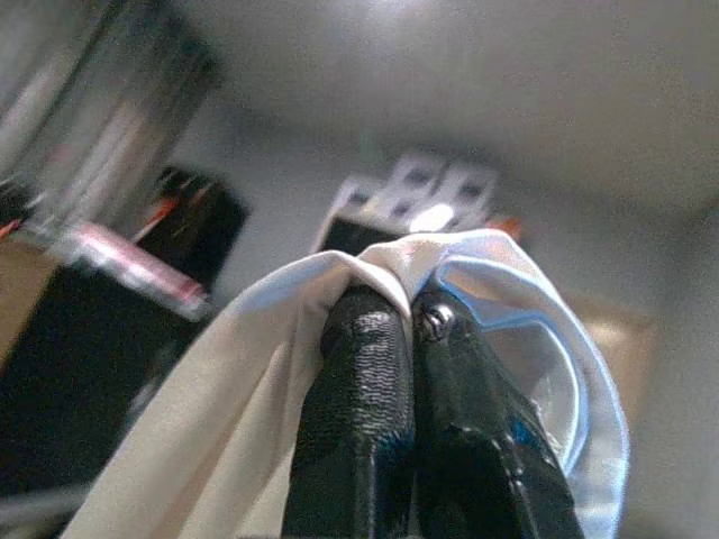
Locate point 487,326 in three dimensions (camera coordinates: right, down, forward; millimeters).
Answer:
(29, 13, 106)

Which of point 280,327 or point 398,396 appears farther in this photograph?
point 280,327

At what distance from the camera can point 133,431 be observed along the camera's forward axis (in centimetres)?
9.3

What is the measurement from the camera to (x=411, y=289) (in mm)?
91

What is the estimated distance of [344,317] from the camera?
0.073 metres

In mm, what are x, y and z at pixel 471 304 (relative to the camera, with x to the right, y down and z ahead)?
(25, 8, 103)

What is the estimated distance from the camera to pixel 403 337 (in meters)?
0.074

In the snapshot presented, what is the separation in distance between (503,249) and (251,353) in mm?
61

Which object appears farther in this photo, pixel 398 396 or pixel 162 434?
pixel 162 434

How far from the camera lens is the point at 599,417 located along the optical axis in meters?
0.097

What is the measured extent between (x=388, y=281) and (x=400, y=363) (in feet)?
0.069

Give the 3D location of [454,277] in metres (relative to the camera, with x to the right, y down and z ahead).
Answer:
(0.020, 0.002, 0.099)

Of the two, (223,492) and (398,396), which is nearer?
(398,396)

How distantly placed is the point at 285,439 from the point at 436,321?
0.040m

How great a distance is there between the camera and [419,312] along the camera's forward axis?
8.0 cm

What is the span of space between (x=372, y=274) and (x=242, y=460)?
4.4 centimetres

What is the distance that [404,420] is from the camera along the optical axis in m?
0.061

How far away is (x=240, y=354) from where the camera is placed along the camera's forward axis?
94 millimetres

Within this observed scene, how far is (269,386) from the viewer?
91 millimetres

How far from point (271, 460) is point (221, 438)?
11mm
